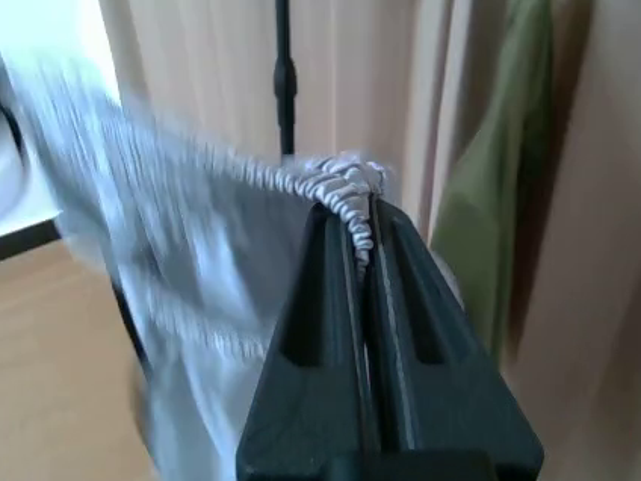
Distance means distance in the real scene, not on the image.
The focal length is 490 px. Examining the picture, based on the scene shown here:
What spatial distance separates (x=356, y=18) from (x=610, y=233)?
42.2 centimetres

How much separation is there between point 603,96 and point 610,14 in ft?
0.266

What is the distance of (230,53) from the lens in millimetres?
915

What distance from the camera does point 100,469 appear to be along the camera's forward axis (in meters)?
1.091

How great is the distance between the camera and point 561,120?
556mm

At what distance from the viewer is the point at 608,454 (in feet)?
2.430

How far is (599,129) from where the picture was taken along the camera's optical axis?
1.746 ft

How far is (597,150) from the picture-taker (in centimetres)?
54.4

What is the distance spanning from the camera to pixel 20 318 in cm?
150.5

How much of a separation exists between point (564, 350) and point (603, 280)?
0.140m

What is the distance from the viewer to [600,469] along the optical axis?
0.768m

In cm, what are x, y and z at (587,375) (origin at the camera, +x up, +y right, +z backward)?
(-19.3, 38.1, -69.8)

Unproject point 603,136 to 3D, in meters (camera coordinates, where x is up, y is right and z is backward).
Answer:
(0.114, 0.312, -0.533)

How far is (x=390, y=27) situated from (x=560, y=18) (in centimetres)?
20.6

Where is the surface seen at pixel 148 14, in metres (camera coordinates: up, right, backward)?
(0.470, -0.355, -1.007)

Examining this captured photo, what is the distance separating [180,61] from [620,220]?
0.855 meters

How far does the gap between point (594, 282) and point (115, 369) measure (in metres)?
1.163

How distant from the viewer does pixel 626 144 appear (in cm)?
52.2
